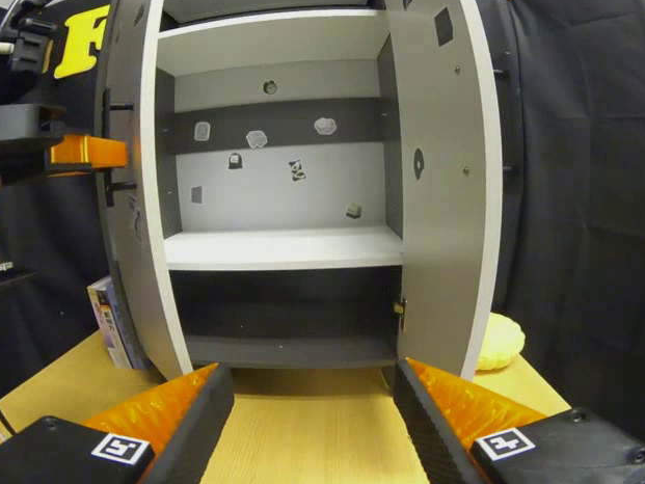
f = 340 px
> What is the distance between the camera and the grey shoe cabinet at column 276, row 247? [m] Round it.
0.59 m
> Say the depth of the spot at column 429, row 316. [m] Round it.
0.38 m
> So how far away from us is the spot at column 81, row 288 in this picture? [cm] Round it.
81 cm
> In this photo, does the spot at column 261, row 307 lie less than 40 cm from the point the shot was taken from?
no
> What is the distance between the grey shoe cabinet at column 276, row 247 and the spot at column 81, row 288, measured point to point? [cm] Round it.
70 cm
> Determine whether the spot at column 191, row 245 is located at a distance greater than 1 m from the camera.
no
